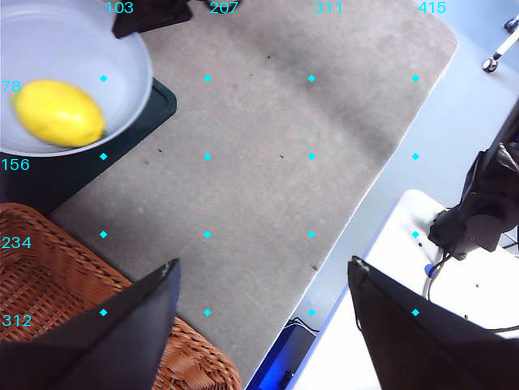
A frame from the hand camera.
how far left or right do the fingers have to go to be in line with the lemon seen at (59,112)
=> 20.1 cm left.
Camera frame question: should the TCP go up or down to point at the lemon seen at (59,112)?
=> Up.
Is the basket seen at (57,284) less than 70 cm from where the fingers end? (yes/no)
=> Yes.
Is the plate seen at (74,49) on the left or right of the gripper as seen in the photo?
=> Left.
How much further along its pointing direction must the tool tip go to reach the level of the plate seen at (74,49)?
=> ~32.7 cm.
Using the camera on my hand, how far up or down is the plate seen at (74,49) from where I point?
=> 8.0 cm up.
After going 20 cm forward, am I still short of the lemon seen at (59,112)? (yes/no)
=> Yes.
